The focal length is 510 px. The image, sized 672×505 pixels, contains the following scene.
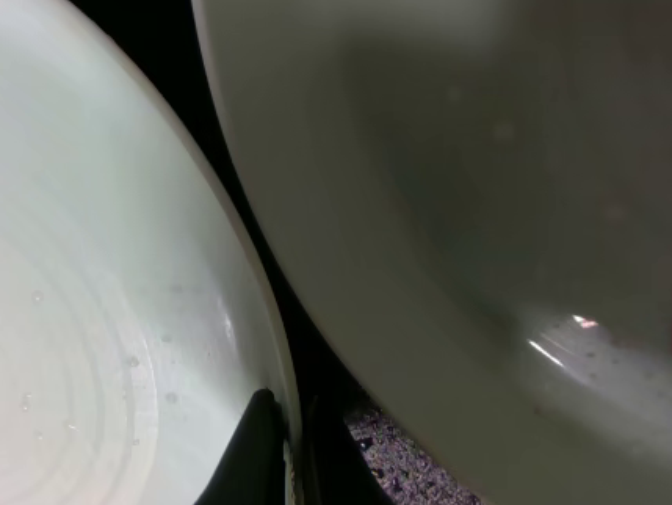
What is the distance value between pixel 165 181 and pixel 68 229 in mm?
25

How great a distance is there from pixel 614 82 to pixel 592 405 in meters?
0.052

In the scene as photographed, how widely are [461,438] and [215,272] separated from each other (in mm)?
50

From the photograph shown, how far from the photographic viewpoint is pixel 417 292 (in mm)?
87

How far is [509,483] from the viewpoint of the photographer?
0.279 feet

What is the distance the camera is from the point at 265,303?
3.53 inches

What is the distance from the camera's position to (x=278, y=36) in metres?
0.080

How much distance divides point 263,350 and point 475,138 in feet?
0.169

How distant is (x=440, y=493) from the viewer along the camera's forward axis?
104 mm

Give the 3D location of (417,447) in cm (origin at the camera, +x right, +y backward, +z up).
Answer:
(1.5, -10.1, -3.8)

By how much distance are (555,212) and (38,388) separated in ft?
0.360

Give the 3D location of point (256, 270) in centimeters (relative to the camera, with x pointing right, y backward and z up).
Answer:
(-1.4, -8.9, -0.3)

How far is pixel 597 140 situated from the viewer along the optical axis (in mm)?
82

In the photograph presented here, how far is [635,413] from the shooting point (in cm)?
9.1

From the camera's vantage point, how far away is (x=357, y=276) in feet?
0.280

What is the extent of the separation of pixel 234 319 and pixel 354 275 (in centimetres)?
2.5

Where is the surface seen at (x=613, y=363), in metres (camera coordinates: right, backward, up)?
(0.046, -0.091, -0.018)

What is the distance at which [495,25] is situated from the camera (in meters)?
0.079
